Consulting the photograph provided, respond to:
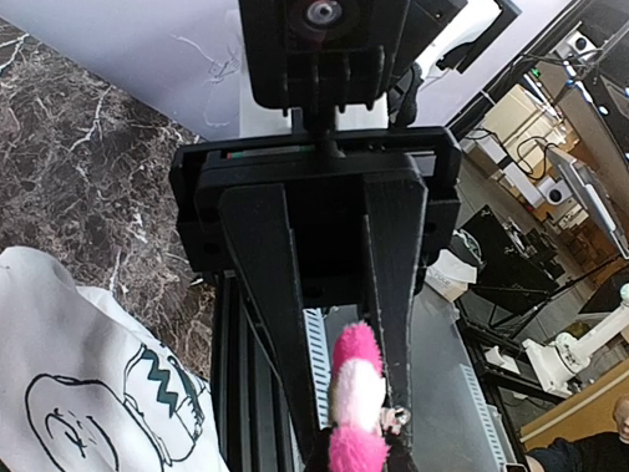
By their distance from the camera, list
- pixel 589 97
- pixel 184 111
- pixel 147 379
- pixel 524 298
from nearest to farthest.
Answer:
1. pixel 147 379
2. pixel 184 111
3. pixel 524 298
4. pixel 589 97

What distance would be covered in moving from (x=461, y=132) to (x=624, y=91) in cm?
504.3

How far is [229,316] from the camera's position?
1.528ft

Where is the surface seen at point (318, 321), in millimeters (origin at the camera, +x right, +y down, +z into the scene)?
(4, 113, 558)

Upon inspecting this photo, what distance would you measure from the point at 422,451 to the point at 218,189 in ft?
1.694

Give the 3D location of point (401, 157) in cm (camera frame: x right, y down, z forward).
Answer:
(2.8, -2.5, 13.5)

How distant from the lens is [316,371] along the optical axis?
0.490 m

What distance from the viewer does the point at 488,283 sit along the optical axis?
3558 millimetres

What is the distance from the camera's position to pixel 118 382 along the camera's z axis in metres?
0.200

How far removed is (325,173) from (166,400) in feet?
0.649

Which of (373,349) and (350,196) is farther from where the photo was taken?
(350,196)

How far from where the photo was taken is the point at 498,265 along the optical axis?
347.9 cm

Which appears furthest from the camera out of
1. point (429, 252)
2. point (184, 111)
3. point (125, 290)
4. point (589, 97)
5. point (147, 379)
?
point (589, 97)

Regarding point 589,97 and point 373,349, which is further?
point 589,97

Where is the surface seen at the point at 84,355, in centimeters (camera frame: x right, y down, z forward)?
(-10.8, 5.6, 17.6)

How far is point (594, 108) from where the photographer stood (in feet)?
15.032

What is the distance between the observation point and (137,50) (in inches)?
24.83

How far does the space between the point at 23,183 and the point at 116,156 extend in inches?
5.94

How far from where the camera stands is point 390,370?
104mm

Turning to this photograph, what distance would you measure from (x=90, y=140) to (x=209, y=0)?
0.296 metres

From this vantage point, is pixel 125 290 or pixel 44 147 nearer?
pixel 125 290

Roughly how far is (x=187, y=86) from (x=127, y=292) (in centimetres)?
42.7

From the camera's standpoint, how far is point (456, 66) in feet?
1.480
